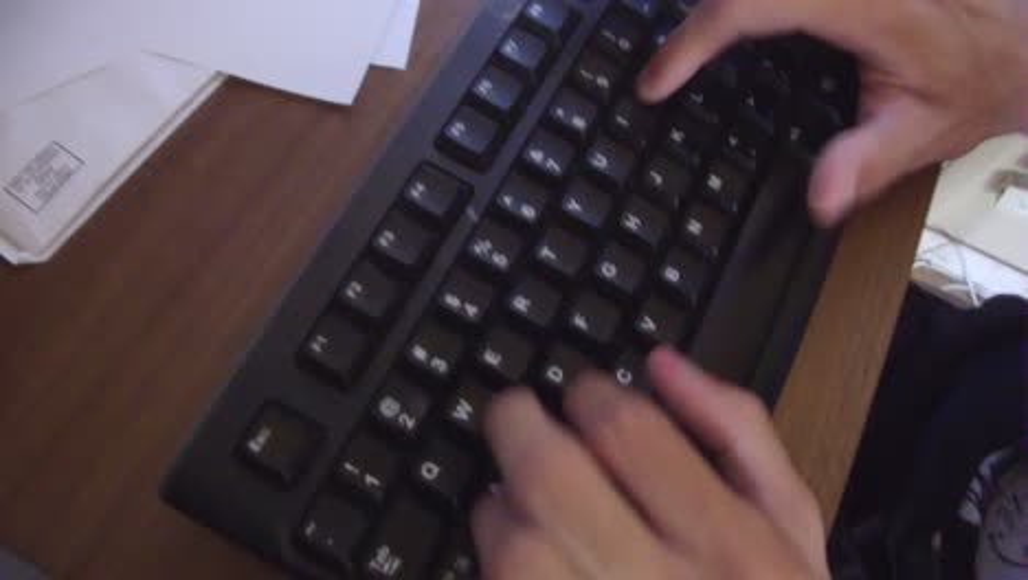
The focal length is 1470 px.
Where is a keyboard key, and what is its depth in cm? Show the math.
Location: (280, 442)
Endpoints: (251, 422), (308, 464)
Span in pixels = √((308 - 251)² + (464 - 422)²) = 71 px
Physical span ≈ 1.7 cm
Depth = focal length × physical span / span in pixels = 1470 × 1.7 / 71 = 35.2 cm
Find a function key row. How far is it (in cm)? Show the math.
Location: (385, 275)
Endpoints: (321, 372), (449, 174)
Span in pixels = √((449 - 321)² + (372 - 174)²) = 236 px
Physical span ≈ 5.9 cm
Depth = focal length × physical span / span in pixels = 1470 × 5.9 / 236 = 36.8 cm
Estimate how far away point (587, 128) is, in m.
0.403
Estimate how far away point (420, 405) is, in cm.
36.2
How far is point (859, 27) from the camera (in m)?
0.444
